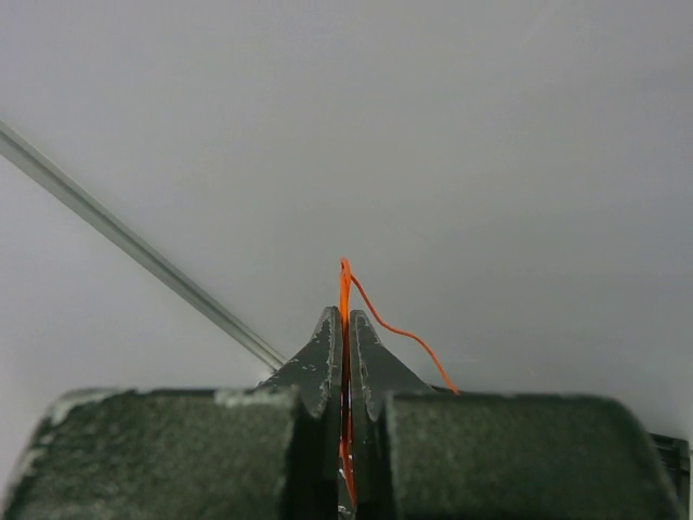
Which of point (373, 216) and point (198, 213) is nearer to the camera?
point (373, 216)

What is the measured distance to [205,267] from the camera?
2.264ft

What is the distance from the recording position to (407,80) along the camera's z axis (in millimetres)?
262

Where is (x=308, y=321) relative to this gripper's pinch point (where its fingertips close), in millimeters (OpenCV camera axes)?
(-69, 74, 553)

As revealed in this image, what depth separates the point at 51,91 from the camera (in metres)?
0.461

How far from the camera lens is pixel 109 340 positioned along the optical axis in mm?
696

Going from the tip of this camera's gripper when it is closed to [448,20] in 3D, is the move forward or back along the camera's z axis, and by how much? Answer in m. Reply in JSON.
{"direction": "forward", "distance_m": 0.073}

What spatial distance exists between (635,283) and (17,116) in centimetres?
70.8

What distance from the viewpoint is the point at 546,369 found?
50.1 cm

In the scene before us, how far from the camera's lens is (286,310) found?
2.310 feet

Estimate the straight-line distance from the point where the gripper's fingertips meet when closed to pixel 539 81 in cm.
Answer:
17.7

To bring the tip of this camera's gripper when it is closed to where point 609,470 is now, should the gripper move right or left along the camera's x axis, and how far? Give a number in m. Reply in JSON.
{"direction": "right", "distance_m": 0.020}

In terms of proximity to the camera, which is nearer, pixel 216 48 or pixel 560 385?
pixel 216 48

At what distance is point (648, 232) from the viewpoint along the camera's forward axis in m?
0.280

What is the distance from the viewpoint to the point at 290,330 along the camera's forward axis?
78.3 centimetres

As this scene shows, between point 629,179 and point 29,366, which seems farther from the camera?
point 29,366

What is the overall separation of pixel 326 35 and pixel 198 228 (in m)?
0.386

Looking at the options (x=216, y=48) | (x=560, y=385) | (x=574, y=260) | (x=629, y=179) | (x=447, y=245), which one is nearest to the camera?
(x=629, y=179)

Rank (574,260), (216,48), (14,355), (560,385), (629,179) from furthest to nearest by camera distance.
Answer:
1. (14,355)
2. (560,385)
3. (574,260)
4. (216,48)
5. (629,179)

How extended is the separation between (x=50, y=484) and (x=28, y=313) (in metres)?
0.731

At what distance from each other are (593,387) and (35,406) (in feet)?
2.488

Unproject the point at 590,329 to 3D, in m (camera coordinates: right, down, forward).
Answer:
(0.228, 0.062, 0.400)

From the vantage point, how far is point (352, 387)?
83 mm

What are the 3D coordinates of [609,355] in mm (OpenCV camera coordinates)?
(260, 92, 422)

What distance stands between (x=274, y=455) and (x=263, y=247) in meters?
0.526

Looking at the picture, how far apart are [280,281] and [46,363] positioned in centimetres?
37.5

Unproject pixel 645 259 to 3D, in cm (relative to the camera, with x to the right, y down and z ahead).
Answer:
(21.1, -0.4, 30.0)
